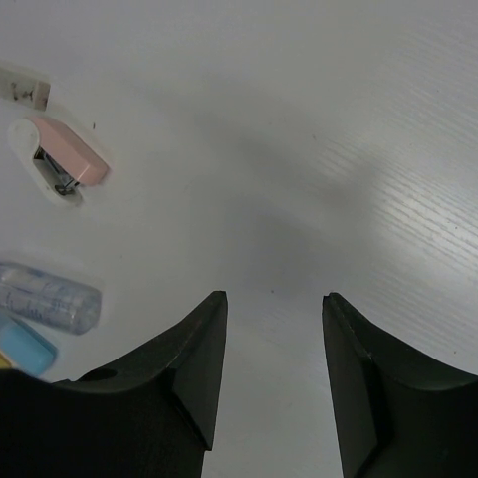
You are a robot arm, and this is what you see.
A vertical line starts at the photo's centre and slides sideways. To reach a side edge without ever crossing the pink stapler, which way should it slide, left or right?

right

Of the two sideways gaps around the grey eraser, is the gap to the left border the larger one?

no

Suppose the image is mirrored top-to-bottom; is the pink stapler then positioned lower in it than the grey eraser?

no

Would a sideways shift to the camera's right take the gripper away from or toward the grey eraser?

away from

